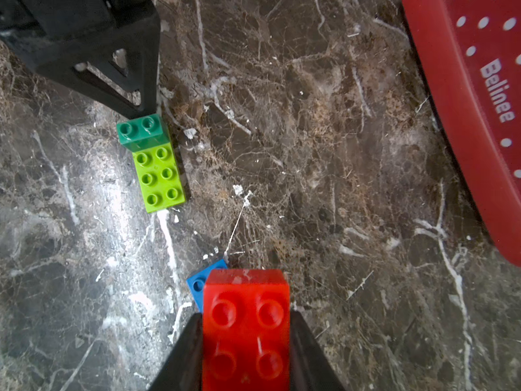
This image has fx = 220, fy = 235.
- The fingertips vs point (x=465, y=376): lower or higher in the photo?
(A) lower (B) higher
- B
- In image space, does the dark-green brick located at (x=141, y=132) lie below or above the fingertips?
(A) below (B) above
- B
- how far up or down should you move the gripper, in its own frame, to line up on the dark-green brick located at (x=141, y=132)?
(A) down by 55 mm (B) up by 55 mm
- B
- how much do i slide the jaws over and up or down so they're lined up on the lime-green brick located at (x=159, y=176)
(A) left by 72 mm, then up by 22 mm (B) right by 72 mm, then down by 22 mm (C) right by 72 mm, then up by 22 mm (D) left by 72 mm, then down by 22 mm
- A
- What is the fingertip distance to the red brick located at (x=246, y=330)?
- 18 mm
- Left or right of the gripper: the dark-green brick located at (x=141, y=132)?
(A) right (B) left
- B
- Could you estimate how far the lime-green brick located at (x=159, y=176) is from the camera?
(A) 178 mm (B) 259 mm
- A
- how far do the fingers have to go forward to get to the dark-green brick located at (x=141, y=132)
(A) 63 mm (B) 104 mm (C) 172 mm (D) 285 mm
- B
